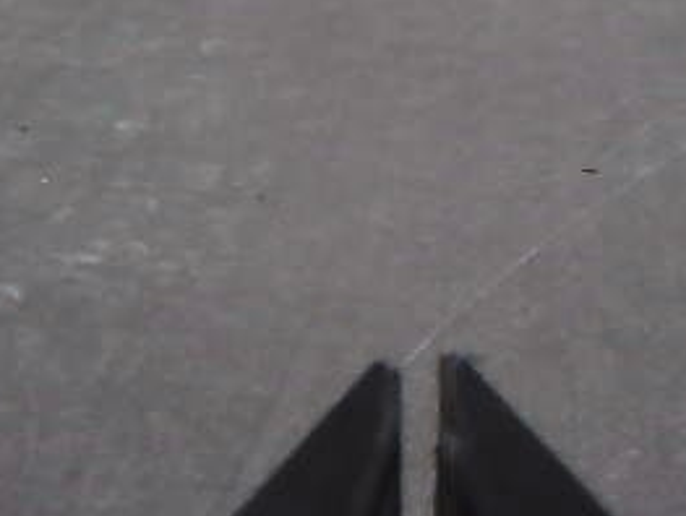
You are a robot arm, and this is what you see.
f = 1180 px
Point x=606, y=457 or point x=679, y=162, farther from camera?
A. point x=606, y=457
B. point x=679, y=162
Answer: B.
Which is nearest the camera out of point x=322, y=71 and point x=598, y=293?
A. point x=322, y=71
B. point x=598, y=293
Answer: B.
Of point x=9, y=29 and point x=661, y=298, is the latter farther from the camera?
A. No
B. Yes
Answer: A.
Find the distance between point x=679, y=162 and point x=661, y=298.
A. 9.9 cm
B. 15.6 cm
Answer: A.
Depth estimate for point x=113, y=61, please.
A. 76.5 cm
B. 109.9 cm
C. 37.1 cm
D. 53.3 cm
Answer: D.
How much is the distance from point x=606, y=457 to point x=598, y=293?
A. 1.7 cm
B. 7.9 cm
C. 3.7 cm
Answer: B.
